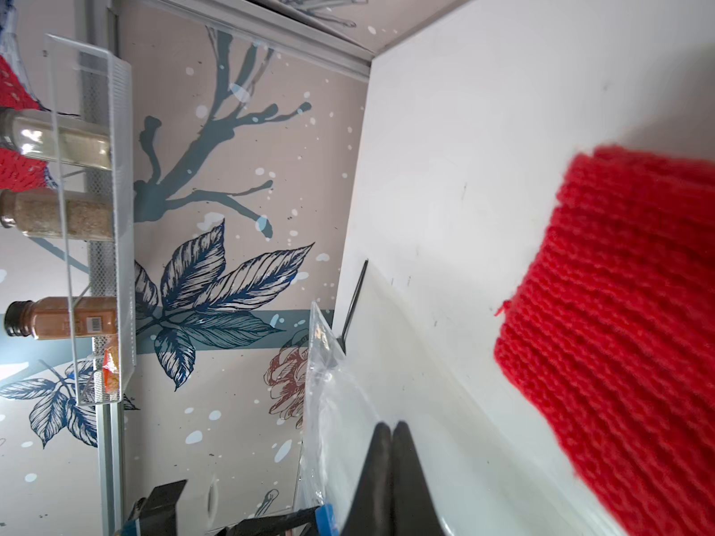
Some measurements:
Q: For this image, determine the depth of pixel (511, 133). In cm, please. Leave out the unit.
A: 20.6
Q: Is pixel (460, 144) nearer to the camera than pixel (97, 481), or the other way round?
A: pixel (460, 144)
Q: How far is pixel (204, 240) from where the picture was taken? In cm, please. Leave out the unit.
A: 56.4
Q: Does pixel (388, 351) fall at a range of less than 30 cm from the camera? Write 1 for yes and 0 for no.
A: 0
